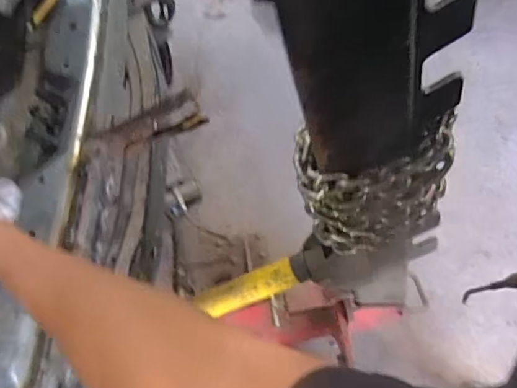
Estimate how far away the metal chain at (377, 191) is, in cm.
68.6
